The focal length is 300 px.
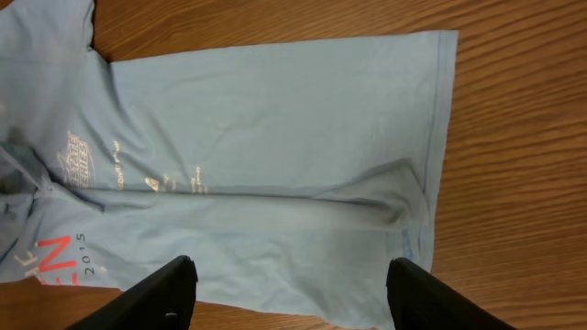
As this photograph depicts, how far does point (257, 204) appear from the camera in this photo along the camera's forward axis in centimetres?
33.7

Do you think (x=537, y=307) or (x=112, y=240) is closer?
(x=537, y=307)

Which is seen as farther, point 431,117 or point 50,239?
point 50,239

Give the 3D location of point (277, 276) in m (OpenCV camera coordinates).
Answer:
(-0.015, 0.129, 0.340)

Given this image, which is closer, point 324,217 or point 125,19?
point 324,217

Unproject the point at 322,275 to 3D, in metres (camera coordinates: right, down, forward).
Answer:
(0.035, 0.123, 0.327)

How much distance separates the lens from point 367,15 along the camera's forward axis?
0.290 m

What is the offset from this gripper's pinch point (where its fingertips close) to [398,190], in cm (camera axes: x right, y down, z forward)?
(10.8, -0.8, 20.2)

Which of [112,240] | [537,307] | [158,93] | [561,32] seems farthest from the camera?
[112,240]

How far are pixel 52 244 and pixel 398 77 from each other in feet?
1.644

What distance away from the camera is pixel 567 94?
0.255 metres

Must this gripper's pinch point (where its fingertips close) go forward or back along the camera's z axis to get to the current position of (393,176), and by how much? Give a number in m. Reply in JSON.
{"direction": "forward", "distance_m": 0.202}

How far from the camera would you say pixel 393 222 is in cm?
30.1

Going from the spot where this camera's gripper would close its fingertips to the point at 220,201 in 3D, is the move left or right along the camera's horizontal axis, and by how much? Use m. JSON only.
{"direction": "left", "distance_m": 0.082}

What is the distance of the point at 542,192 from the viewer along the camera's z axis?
0.266 metres

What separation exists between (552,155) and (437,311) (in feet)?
0.932

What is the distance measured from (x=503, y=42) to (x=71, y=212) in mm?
540

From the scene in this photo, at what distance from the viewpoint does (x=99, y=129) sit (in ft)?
1.253

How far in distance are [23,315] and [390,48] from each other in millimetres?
629

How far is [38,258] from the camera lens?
426 mm

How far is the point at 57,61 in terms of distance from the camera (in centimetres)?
38.8

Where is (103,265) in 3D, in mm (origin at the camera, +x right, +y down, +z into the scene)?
(-255, 138, 401)

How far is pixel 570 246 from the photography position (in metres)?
0.265

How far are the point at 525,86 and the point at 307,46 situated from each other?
0.203m

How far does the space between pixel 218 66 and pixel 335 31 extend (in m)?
0.132

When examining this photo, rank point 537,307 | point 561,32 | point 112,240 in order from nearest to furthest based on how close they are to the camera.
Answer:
1. point 561,32
2. point 537,307
3. point 112,240

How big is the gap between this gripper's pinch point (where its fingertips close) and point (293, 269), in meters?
0.254
